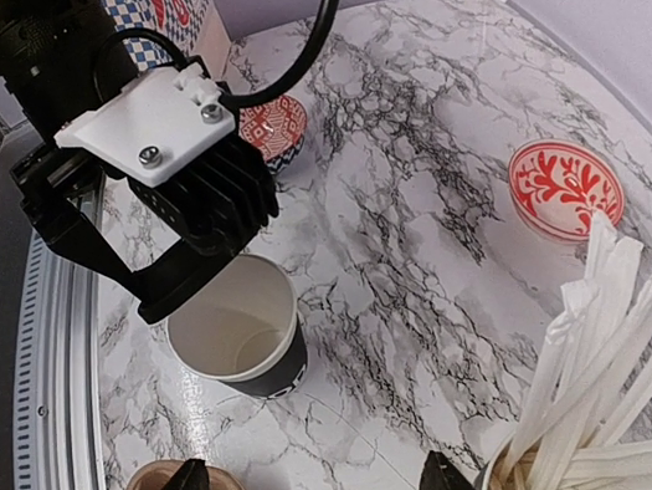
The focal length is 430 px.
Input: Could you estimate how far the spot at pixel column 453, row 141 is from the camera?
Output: approximately 467 mm
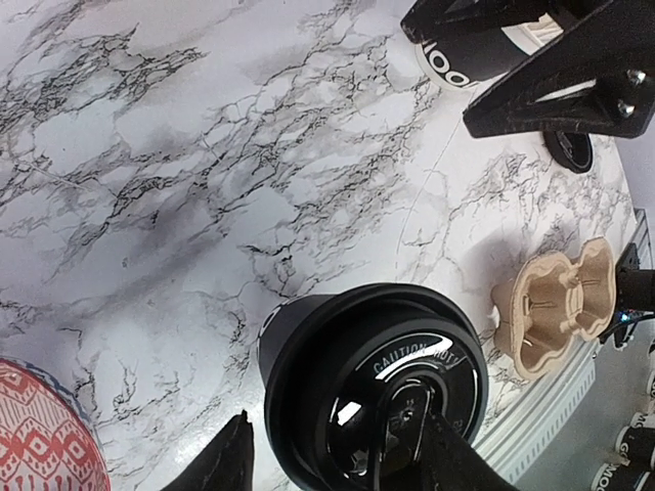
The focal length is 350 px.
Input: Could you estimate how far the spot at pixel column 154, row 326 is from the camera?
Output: approximately 182 mm
